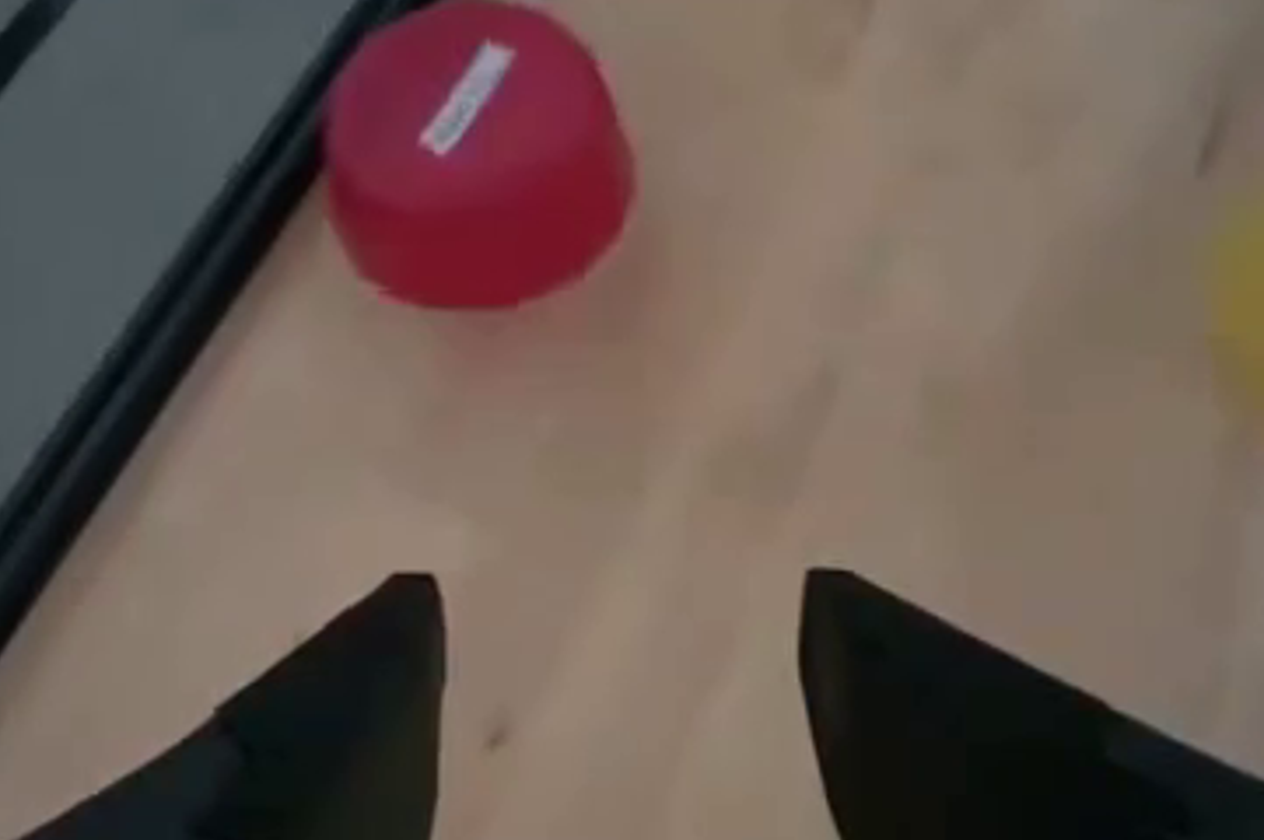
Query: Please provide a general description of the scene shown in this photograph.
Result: A red, rounded object with a small pale label rests on a light wooden surface, beside a dark edge that borders a grey area. Two dark gripper fingers extend into view from the bottom of the photograph. Part of a yellow object is visible at the right edge.
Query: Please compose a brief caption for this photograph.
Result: Gripper approaching a red object on wood
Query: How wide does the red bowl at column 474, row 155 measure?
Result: Somewhere near 4.2 in.
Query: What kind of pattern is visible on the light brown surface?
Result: Wood grain with darker marks
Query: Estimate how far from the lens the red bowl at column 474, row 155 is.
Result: Roughly 15.3 in from the viewpoint.
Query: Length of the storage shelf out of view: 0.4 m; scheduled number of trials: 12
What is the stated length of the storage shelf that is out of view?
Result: 0.4 m
